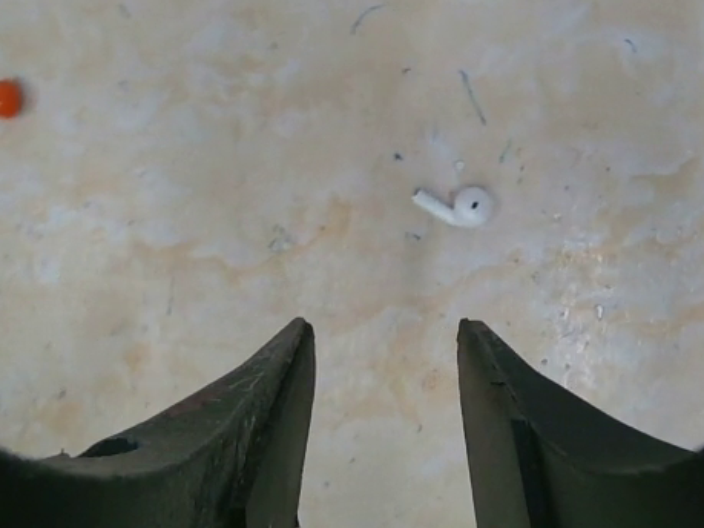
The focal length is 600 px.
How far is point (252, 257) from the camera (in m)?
0.262
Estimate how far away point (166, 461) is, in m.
0.063
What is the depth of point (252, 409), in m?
0.089
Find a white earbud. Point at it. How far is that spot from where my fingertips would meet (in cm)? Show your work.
Where the fingertips would meet: at (389, 329), depth ≈ 14.9 cm
White earbud: at (471, 211), depth ≈ 25.1 cm
Ahead = object depth - fingertip depth = 25.1 - 14.9 = 10.2 cm
Right of the fingertips ≈ 3.2 cm
Down from the fingertips ≈ -3.5 cm
Distance = √(ahead² + right² + down²) = √(10.2² + 3.2² + (-3.5)²) = 11.2 cm
